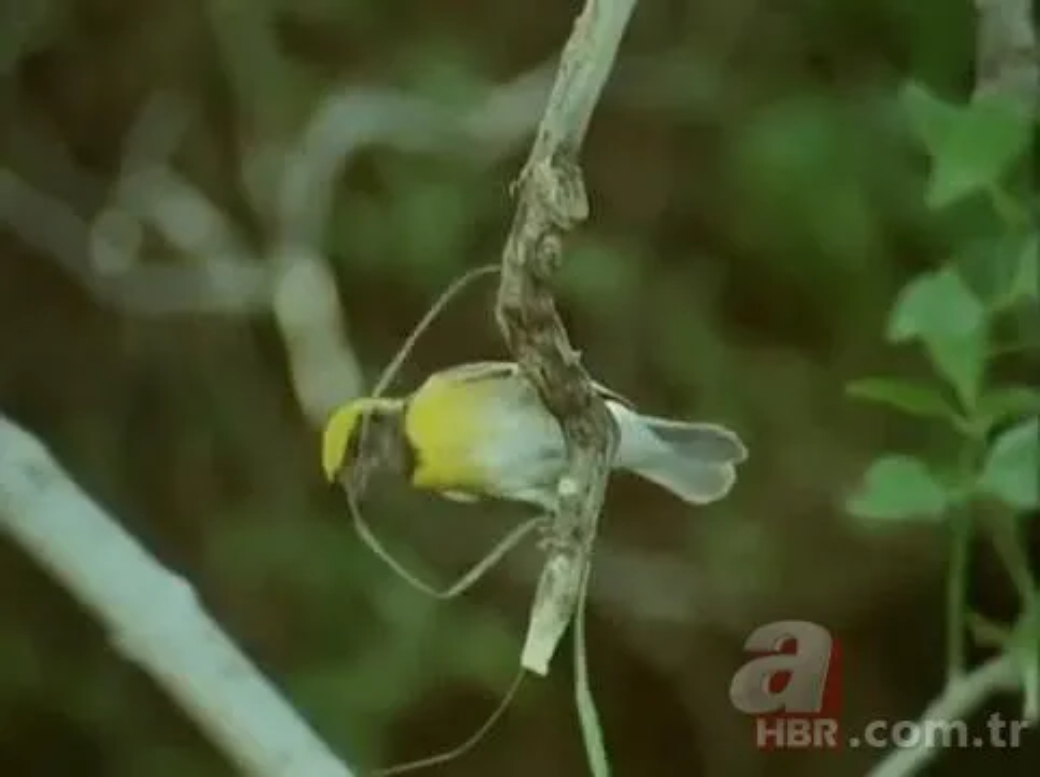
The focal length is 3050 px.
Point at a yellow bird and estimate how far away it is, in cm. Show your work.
Position in the image: (516, 441)
Endpoints: (326, 428), (745, 458)
Apparent size = sqrt((745 - 326)**2 + (458 - 428)**2) = 420 px
Physical size ~ 13.7 cm
Distance = focal length * physical size / apparent size = 3050 * 13.7 / 420 = 99.5 cm
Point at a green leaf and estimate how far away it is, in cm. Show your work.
Position in the image: (943, 326)
Endpoints: (918, 277), (976, 393)
Apparent size = sqrt((976 - 918)**2 + (393 - 277)**2) = 130 px
Physical size ~ 4.4 cm
Distance = focal length * physical size / apparent size = 3050 * 4.4 / 130 = 103.2 cm
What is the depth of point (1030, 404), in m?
1.042
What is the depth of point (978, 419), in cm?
104.7
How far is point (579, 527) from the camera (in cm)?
98.1
